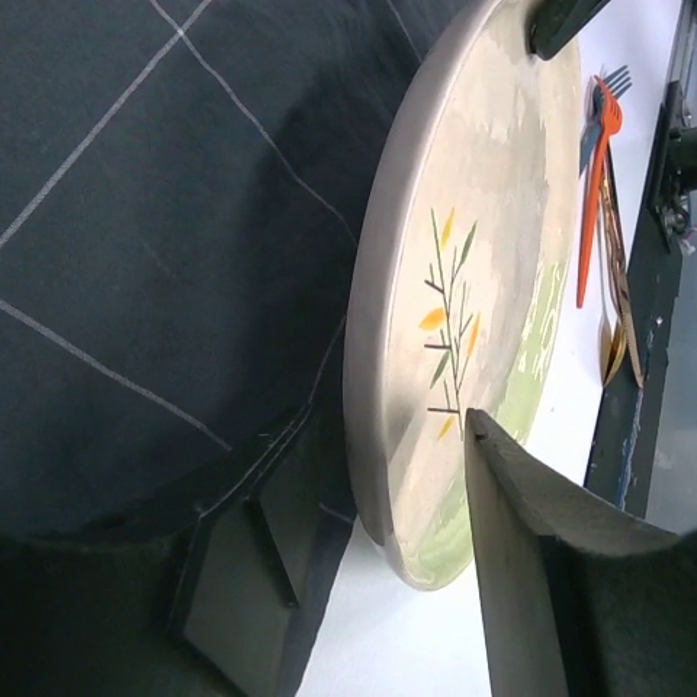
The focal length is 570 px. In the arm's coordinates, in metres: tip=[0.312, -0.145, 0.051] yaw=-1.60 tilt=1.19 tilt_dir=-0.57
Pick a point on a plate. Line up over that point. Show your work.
Plate: at (469, 235)
Going straight down, the gripper lands at: (392, 415)
Gap right in the image ~ 0.030 m
Gap up in the image ~ 0.053 m
Image right, in the arm's axes = (cos(yaw), sin(yaw)) = (cos(-1.60), sin(-1.60)) = (-0.029, -1.000)
Image up, in the arm's axes = (-sin(yaw), cos(yaw)) = (1.000, -0.029)
Move = gap right * image right + gap up * image up = 0.030 * (-0.029, -1.000) + 0.053 * (1.000, -0.029) = (0.052, -0.032) m
Goal = tip + move = (0.312, -0.145) + (0.052, -0.032) = (0.364, -0.177) m
Length of the move = sqrt(0.052**2 + (-0.032)**2) = 0.061 m
Lined up before moving (within 0.02 m)? 0.061 >= 0.02, so no
